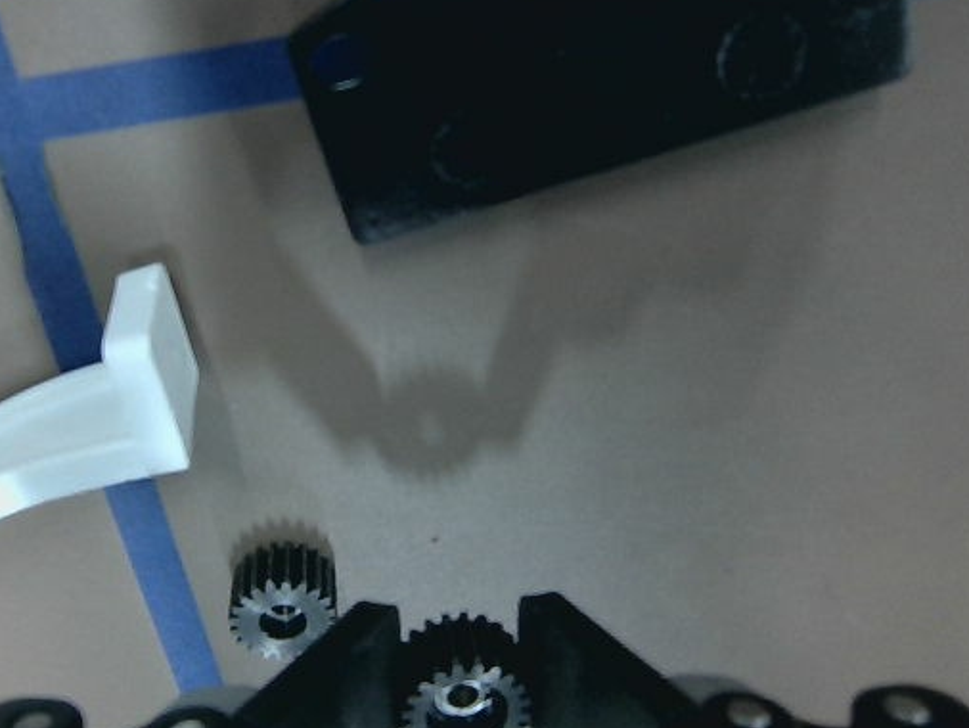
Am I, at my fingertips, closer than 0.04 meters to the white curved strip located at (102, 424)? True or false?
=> False
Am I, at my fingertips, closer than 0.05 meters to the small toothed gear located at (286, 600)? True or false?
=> True
